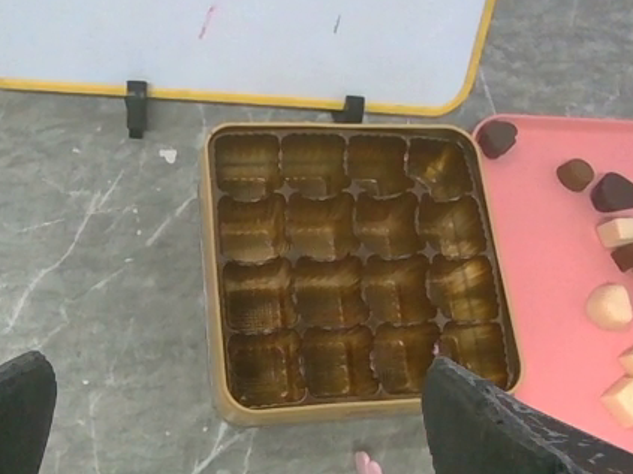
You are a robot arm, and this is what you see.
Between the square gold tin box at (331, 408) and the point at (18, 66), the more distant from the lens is the point at (18, 66).
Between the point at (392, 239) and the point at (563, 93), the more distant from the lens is the point at (563, 93).
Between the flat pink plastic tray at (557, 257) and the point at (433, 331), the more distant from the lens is the flat pink plastic tray at (557, 257).
